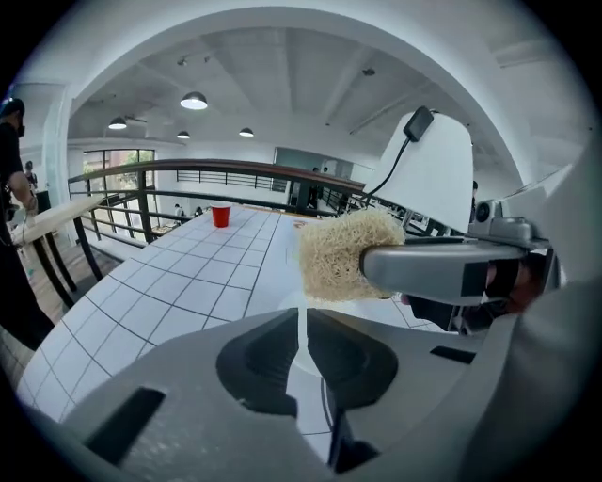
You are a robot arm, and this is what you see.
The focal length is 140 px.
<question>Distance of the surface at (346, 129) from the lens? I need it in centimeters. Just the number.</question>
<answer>501.2</answer>
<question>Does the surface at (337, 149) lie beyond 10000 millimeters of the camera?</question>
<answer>no</answer>
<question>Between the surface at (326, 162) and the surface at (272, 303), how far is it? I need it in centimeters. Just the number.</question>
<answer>712.2</answer>
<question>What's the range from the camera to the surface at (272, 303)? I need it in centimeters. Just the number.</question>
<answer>22.6</answer>
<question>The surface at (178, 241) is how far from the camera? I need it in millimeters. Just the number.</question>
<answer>318</answer>
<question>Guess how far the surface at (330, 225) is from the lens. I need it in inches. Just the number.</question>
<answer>3.9</answer>
